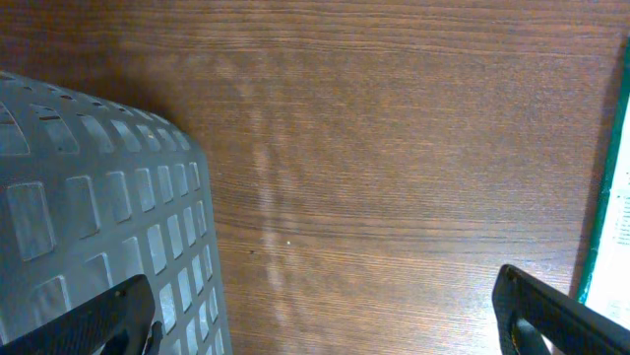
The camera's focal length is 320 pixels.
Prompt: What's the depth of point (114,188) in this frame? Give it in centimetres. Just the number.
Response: 16.0

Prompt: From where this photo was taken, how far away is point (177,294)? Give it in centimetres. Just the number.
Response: 20.7

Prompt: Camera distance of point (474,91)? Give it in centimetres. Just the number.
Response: 26.3

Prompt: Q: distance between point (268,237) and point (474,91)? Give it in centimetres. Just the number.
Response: 22.2

